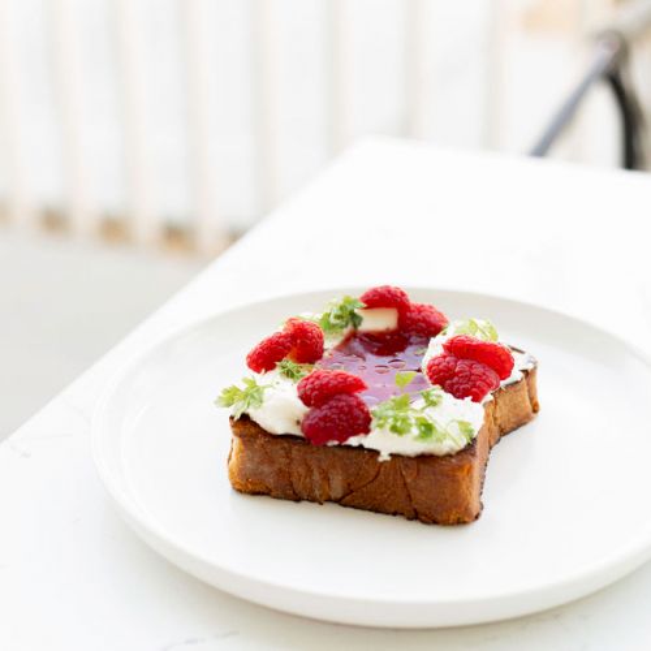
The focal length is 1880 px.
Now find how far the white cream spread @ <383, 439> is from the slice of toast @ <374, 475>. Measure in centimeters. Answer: 1.5 centimeters or so.
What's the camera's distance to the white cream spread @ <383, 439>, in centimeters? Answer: 72.6 centimeters or so.
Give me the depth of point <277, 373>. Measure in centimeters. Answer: I'd estimate 76.5 centimeters.
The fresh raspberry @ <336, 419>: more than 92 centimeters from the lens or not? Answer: Nope.
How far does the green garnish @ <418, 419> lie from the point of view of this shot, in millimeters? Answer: 723 millimeters, roughly.
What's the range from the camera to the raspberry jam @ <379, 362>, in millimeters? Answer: It's about 783 millimeters away.
